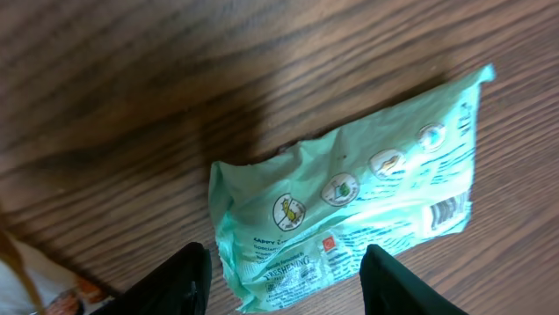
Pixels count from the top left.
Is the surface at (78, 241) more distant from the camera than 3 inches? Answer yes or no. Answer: yes
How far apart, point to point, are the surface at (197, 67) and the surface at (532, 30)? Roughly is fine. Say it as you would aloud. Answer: six inches
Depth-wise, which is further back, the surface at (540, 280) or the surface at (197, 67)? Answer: the surface at (540, 280)
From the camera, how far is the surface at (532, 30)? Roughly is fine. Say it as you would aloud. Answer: five inches
